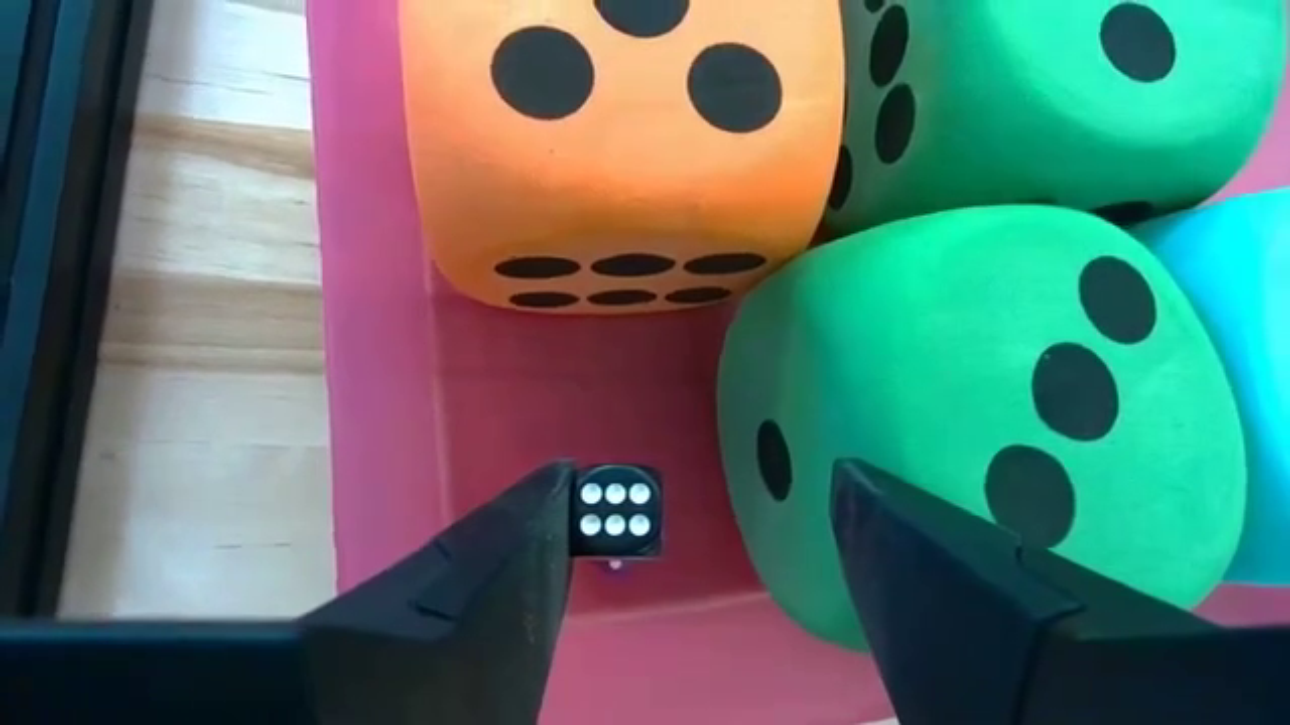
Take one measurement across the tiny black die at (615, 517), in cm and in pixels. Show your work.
Physical size: about 1.4 cm
Edge pixels: (615, 466), (615, 558)
Apparent size = 558 - 466 = 92 px
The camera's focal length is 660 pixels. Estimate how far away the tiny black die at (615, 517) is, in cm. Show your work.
Depth = focal length * physical size / apparent size = 660 * 1.4 / 92 = 10.0 cm
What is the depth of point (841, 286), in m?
0.12
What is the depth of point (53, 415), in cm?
15.6
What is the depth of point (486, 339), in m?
0.18
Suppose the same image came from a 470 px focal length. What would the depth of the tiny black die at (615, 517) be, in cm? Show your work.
Depth = focal length * physical size / apparent size = 470 * 1.4 / 92 = 7.2 cm
